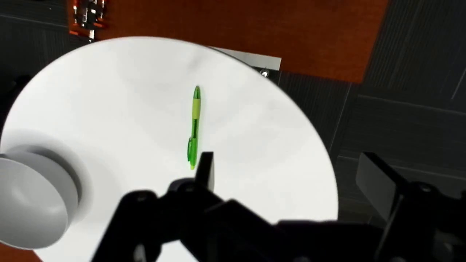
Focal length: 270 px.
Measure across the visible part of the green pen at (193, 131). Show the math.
Physical size ≈ 13.7 cm
Edges: (190, 168), (197, 85)
Size in the image = √((197 − 190)² + (168 − 85)²) = 83 px
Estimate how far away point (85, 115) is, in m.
0.421
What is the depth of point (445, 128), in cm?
124.9
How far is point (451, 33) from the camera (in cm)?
109.4
